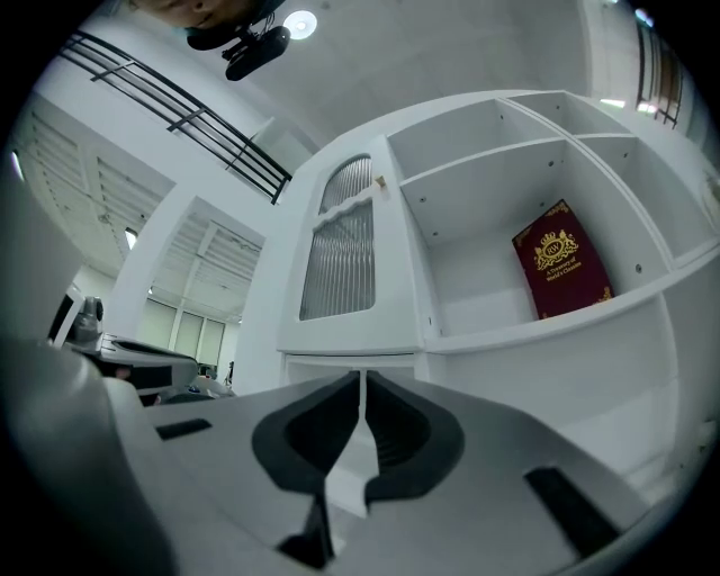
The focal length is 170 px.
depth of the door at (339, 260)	0.330 metres.
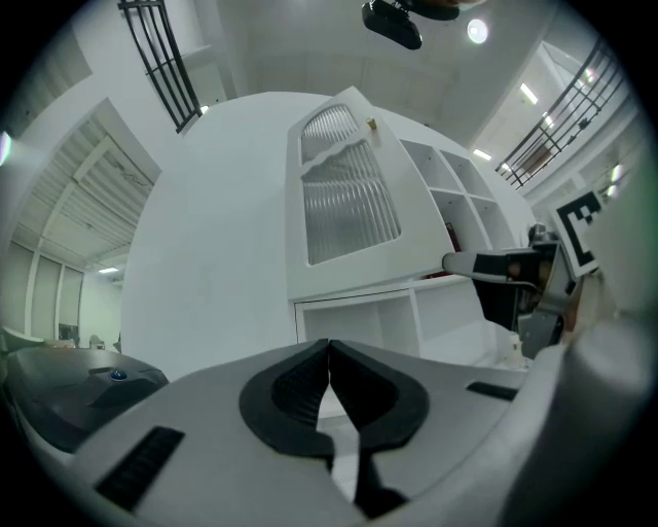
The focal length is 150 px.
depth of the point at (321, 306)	0.329 metres.
